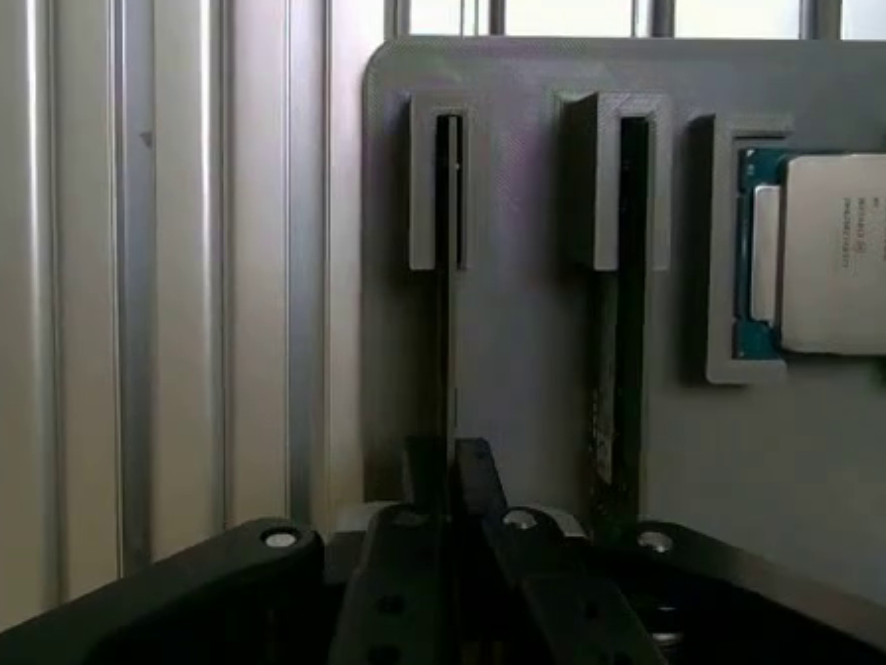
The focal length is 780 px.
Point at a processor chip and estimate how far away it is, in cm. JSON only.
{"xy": [861, 250], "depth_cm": 16.1}
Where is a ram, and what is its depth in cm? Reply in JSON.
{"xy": [447, 250], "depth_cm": 15.2}
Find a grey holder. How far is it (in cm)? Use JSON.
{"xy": [523, 111], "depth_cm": 17.3}
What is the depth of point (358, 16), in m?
0.18
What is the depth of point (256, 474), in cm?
18.4
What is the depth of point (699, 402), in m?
0.18
